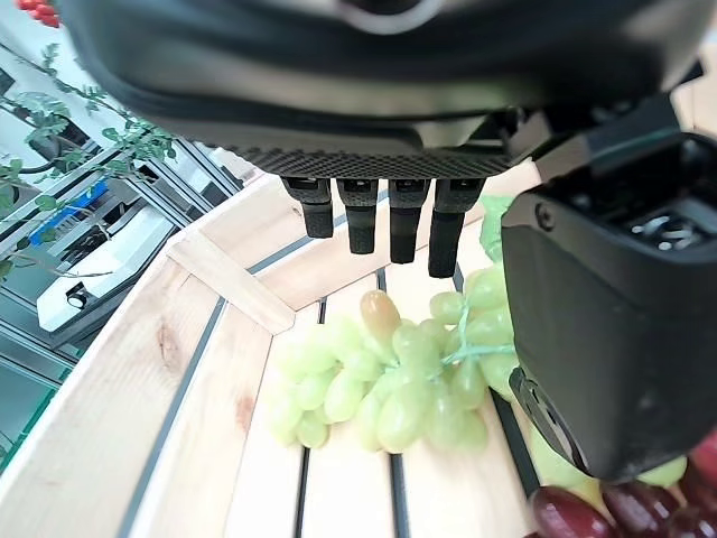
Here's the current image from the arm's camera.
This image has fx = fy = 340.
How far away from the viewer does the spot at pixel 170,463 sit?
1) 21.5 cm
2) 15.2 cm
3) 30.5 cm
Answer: 1)
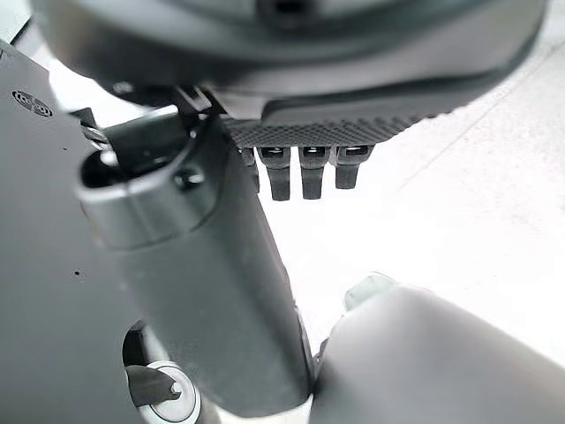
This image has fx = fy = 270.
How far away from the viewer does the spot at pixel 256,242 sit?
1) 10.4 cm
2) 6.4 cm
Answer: 2)
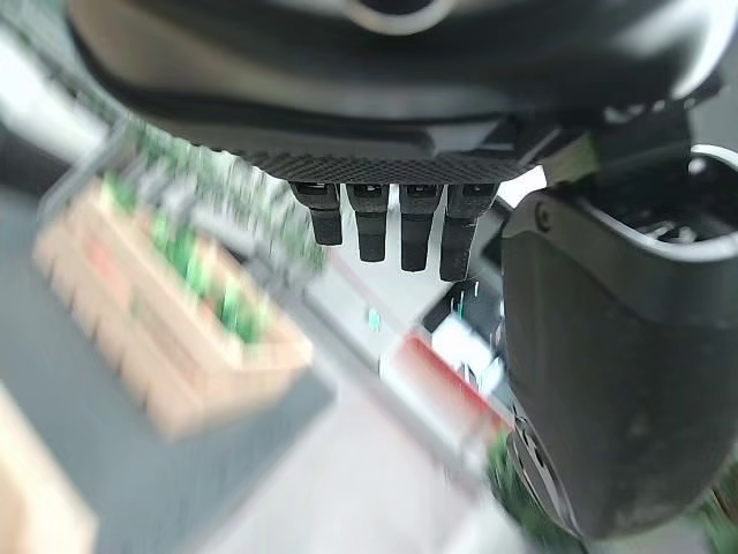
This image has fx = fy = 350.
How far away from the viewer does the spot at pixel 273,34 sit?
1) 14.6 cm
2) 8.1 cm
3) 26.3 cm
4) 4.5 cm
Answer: 4)
